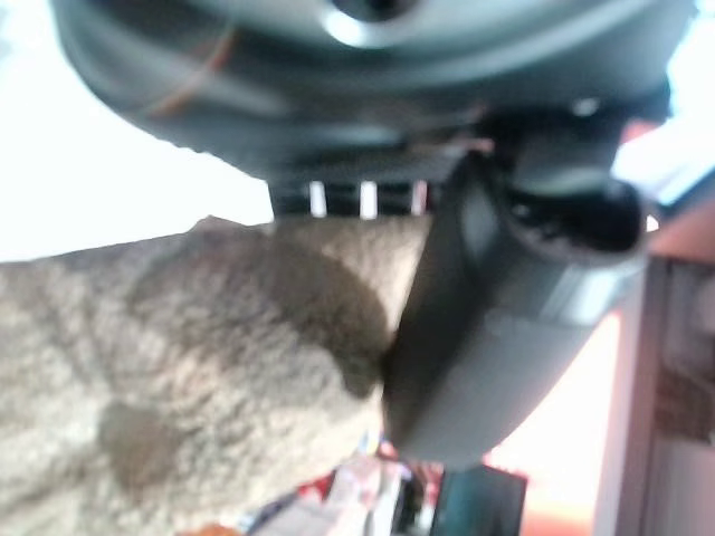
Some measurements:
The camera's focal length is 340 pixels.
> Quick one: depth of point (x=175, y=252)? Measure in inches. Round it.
3 inches
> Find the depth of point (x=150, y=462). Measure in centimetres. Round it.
8 centimetres
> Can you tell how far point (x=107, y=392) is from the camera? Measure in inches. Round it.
3 inches
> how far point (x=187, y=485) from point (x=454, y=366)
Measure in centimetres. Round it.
7 centimetres
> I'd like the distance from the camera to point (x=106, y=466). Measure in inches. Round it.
3 inches
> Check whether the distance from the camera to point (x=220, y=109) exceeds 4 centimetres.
Yep
